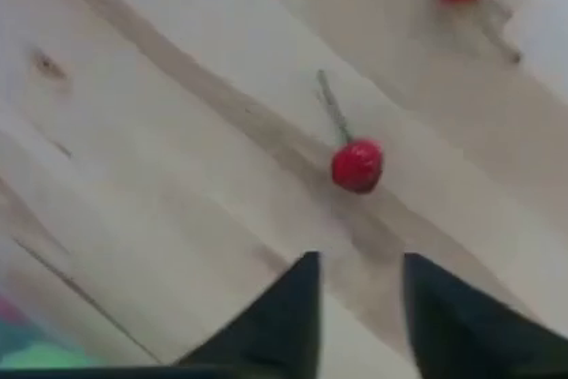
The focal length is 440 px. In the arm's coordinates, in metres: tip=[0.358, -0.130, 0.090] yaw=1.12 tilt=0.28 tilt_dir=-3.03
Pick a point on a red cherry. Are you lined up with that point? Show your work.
Red cherry: pixel (357, 161)
Going straight down, the gripper lands at: (386, 211)
Error right in the picture ≈ -0.011 m
Error up in the picture ≈ 0.023 m
Picture right, in the arm's axes = (cos(yaw), sin(yaw)) = (cos(1.12), sin(1.12)) = (0.436, 0.900)
Picture up, in the arm's axes = (-sin(yaw), cos(yaw)) = (-0.900, 0.436)
Move = error right × picture right + error up × picture up = -0.011 × (0.436, 0.900) + 0.023 × (-0.900, 0.436) = (-0.025, 0.000) m
Target = tip + move = (0.358, -0.130) + (-0.025, 0.000) = (0.333, -0.130) m
Length of the move = √((-0.025)² + 0.000²) = 0.025 m
Lined up (within 0.02 m)? 0.025 ≥ 0.02, so no
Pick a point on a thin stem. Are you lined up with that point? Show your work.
Thin stem: pixel (334, 109)
Going straight down, the gripper lands at: (386, 211)
Error right in the picture ≈ -0.024 m
Error up in the picture ≈ 0.045 m
Picture right, in the arm's axes = (cos(yaw), sin(yaw)) = (cos(1.12), sin(1.12)) = (0.436, 0.900)
Picture up, in the arm's axes = (-sin(yaw), cos(yaw)) = (-0.900, 0.436)
Move = error right × picture right + error up × picture up = -0.024 × (0.436, 0.900) + 0.045 × (-0.900, 0.436) = (-0.051, -0.002) m
Target = tip + move = (0.358, -0.130) + (-0.051, -0.002) = (0.307, -0.132) m
Length of the move = √((-0.051)² + (-0.002)²) = 0.051 m
Lined up (within 0.02 m)? 0.051 ≥ 0.02, so no
